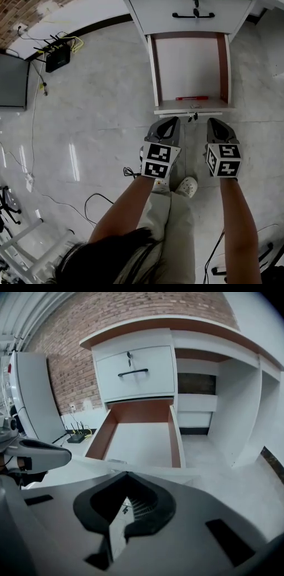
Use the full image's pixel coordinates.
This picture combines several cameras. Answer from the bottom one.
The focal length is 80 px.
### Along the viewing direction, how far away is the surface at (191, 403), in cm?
67.1 cm.

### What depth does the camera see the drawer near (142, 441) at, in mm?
354 mm.

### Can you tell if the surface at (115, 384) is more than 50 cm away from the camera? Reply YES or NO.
NO.

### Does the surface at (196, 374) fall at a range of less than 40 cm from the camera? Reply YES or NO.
NO.

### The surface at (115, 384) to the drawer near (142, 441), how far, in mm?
260 mm.

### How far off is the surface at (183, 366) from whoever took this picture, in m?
0.549 m.

